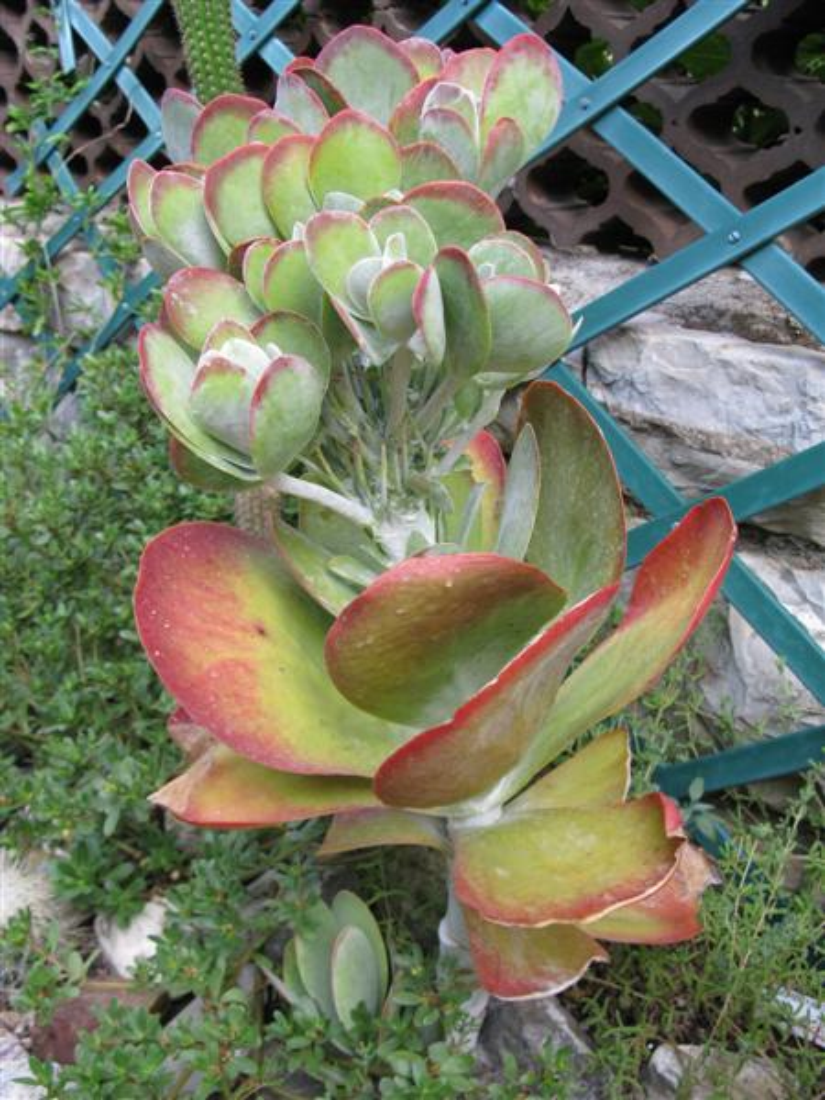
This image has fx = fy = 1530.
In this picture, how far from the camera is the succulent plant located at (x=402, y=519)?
Approximately 81.1 cm.
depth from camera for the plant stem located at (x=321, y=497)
About 77.0 cm.
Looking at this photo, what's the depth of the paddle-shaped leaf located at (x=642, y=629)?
81.3 cm or so.
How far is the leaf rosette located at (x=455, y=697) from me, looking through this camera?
I'd estimate 78.2 cm.
